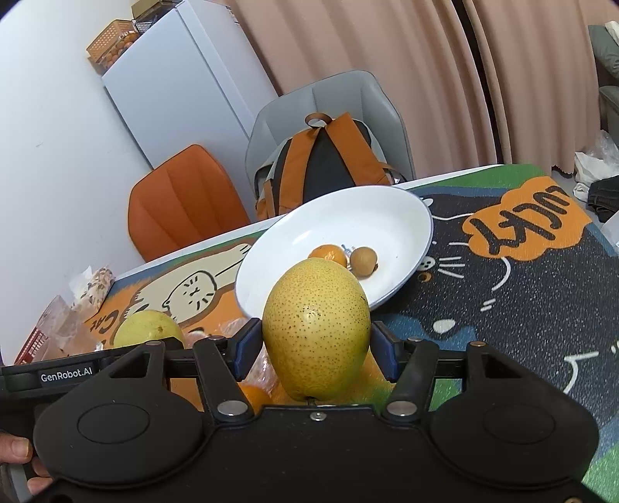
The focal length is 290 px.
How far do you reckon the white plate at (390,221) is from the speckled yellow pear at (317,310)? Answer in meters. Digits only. 0.205
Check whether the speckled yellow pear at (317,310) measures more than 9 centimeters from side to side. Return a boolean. false
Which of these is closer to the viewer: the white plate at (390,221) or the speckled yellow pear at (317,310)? speckled yellow pear
